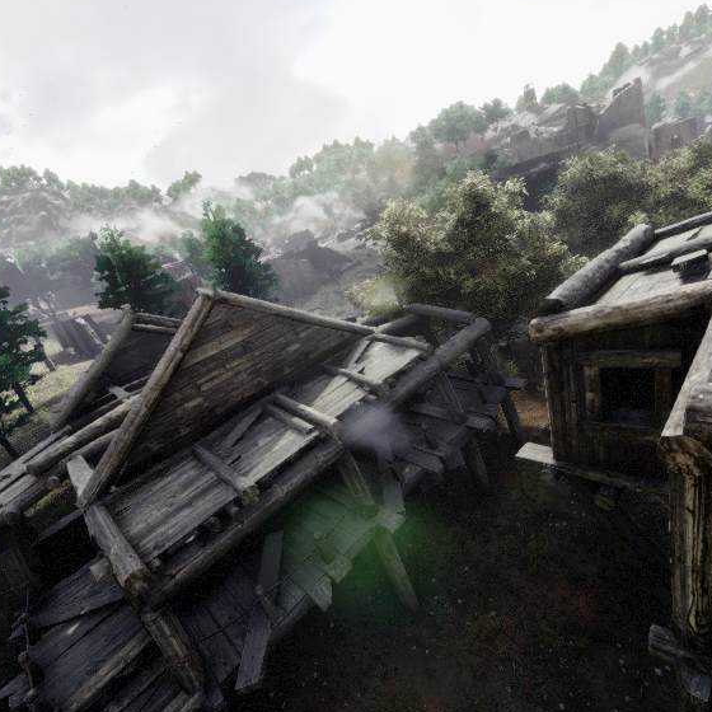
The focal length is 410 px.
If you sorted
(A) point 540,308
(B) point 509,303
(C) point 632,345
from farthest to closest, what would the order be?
(B) point 509,303, (A) point 540,308, (C) point 632,345

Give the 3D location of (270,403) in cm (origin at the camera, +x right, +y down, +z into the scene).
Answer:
(-222, 125, 1077)

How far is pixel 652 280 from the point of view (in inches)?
241

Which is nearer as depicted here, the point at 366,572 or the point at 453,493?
the point at 366,572

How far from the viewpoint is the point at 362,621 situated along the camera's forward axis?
10786 mm

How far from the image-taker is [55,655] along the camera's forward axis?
969 cm

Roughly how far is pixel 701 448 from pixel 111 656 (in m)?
11.4

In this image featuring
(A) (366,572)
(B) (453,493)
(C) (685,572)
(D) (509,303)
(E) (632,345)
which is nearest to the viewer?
(C) (685,572)

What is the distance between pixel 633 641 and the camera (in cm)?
906

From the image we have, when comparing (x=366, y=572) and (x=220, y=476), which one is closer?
(x=220, y=476)

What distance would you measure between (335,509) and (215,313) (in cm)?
586

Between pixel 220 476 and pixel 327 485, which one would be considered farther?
pixel 327 485

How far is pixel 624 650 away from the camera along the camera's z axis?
8.96m

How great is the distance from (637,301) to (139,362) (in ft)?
73.5

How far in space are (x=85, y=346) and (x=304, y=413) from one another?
154ft

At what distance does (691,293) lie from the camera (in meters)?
4.70

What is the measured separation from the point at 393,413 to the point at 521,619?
6693 millimetres

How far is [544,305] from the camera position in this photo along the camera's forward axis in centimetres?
632

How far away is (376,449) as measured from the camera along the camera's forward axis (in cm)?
1233

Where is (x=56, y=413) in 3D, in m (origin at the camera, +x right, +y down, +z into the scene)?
(-13.35, 2.58, 18.91)

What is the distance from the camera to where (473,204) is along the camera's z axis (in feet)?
51.7

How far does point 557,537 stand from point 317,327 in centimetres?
916

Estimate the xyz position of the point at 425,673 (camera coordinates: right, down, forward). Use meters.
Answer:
(1.64, 7.41, 9.52)
